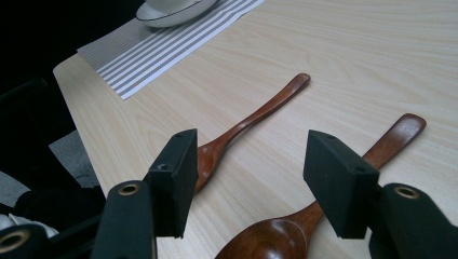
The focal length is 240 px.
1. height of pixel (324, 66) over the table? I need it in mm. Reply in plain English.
Relative to the table, the height of pixel (324, 66) is 0 mm.
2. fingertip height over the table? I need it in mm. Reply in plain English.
The fingertips are 72 mm off the table.
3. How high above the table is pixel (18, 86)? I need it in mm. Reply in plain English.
Relative to the table, the height of pixel (18, 86) is 41 mm.
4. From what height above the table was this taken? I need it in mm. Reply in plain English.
The lens's height over the table is 159 mm.
